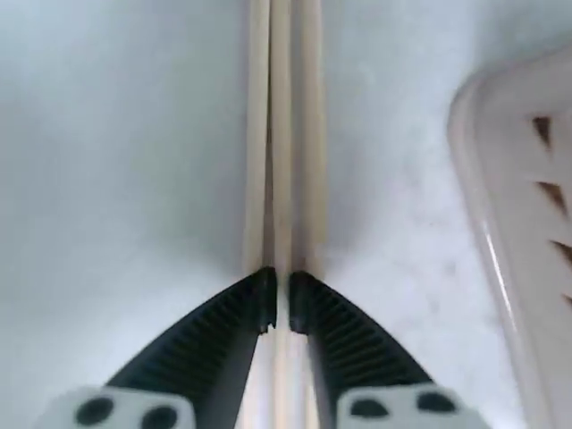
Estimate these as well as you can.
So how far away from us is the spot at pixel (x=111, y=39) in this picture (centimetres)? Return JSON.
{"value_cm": 11.2}
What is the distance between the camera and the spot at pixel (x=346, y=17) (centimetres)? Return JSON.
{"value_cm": 12.1}
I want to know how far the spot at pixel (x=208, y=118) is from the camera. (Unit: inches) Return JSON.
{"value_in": 4.8}
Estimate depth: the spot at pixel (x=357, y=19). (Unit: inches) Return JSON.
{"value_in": 4.8}
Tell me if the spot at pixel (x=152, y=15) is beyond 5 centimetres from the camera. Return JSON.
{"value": true}
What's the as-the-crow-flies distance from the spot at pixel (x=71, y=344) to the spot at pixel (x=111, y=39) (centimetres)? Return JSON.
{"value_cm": 9.4}
